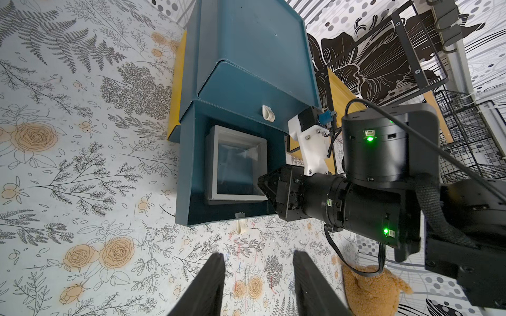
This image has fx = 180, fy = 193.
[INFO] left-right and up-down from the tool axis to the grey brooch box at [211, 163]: left by 2.8 inches, down by 1.8 inches
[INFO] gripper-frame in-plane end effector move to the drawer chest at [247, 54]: left by 0.4 inches, up by 3.8 inches
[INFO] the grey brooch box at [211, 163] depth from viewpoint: 11.1 inches
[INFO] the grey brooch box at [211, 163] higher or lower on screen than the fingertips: higher
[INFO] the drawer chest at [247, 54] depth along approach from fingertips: 7.2 inches
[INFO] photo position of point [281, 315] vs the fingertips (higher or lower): lower
